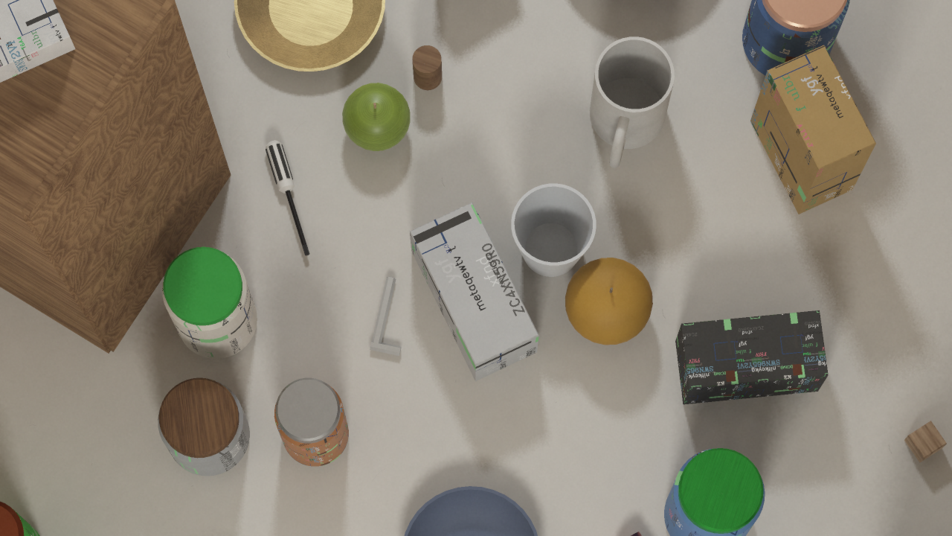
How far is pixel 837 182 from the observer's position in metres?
2.390

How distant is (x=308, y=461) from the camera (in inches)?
92.86

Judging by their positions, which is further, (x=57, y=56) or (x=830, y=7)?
(x=830, y=7)

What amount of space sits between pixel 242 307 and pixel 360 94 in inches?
9.90

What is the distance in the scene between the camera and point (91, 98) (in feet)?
6.492

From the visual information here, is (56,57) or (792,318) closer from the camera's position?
(56,57)

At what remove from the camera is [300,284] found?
2.433m

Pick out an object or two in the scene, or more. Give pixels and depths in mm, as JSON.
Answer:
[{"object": "screwdriver", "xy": [284, 182], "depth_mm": 2441}, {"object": "jar", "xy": [715, 496], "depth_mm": 2236}]

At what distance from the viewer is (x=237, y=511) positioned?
2379 millimetres

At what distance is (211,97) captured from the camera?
8.133 feet

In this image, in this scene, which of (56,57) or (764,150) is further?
(764,150)

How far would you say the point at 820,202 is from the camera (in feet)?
8.010

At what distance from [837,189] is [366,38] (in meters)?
0.470

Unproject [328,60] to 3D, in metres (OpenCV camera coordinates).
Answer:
(-0.141, -0.198, 2.470)

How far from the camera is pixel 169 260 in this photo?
242.0 cm

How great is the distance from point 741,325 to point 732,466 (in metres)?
0.160

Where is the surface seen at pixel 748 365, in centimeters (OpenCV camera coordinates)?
(24.7, 8.9, 233.8)

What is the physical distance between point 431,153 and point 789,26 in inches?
14.40
